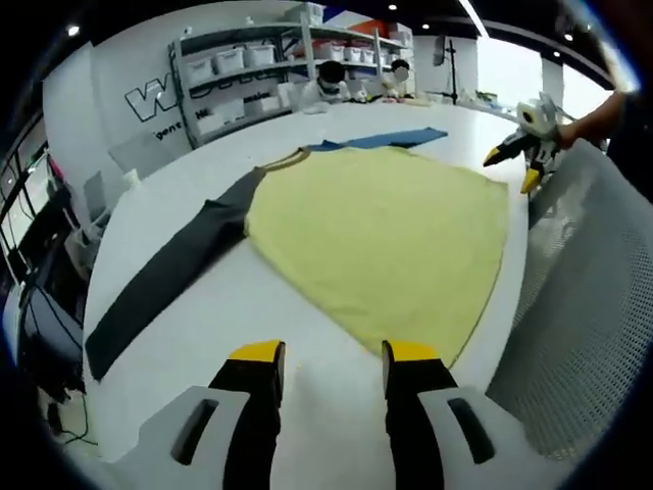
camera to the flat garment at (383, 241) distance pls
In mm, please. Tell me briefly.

The z-distance from the camera to the flat garment at (383, 241) is 216 mm.

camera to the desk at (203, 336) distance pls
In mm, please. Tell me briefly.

The z-distance from the camera to the desk at (203, 336) is 153 mm.

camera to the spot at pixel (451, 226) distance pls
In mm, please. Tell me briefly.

The z-distance from the camera to the spot at pixel (451, 226) is 223 mm.

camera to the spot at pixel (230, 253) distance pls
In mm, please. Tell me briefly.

The z-distance from the camera to the spot at pixel (230, 253) is 230 mm.

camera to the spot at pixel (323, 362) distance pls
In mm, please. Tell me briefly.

The z-distance from the camera to the spot at pixel (323, 362) is 135 mm.

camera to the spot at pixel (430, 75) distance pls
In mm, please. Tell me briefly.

The z-distance from the camera to the spot at pixel (430, 75) is 3770 mm.

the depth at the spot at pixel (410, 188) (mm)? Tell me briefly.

Relative to the camera, the spot at pixel (410, 188) sits at a depth of 292 mm.

